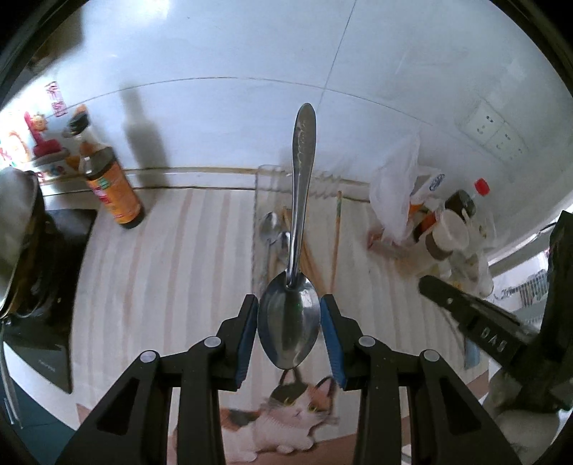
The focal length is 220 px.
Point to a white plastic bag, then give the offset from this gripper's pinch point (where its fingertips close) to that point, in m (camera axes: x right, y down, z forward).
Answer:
(394, 193), offset (0.177, -0.118, 0.202)

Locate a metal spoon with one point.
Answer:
(303, 172)

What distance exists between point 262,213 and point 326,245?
0.134 metres

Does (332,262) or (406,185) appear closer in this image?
(406,185)

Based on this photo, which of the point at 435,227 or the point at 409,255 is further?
the point at 409,255

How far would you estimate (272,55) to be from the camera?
19.8cm

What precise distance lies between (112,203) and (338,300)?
1.377 feet

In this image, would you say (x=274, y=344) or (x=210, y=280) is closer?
(x=274, y=344)

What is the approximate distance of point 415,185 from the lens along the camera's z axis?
32.9 cm

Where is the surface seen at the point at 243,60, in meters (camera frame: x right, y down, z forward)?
(-0.058, -0.231, 0.202)

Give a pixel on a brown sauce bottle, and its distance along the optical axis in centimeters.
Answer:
[115,193], 25.9 centimeters

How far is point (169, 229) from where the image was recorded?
36.2 centimetres

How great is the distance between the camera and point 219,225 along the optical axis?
386 mm

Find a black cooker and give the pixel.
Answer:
(54, 286)

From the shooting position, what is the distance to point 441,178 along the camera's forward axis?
0.328m

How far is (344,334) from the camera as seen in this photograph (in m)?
0.081

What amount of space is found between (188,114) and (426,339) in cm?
60.3

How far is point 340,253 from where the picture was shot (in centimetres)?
40.7

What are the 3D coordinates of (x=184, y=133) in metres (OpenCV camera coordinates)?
(-0.174, -0.182, 0.302)

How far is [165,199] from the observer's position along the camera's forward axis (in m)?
0.385

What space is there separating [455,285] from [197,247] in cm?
58.3
